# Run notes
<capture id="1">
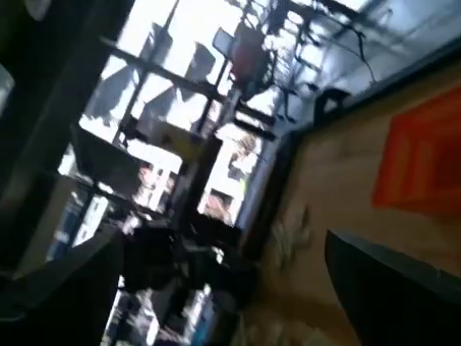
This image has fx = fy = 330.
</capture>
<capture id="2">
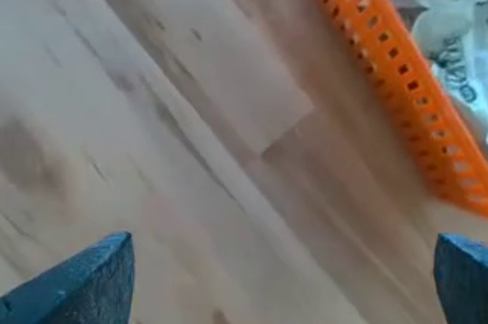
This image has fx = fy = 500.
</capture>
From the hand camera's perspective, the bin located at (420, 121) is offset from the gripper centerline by 0.004 m up.
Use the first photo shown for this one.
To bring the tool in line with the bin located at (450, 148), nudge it right.
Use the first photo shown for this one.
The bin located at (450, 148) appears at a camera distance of 0.330 m.
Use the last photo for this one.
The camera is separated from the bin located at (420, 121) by 0.196 m.
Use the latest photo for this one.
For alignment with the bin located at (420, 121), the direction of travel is right.
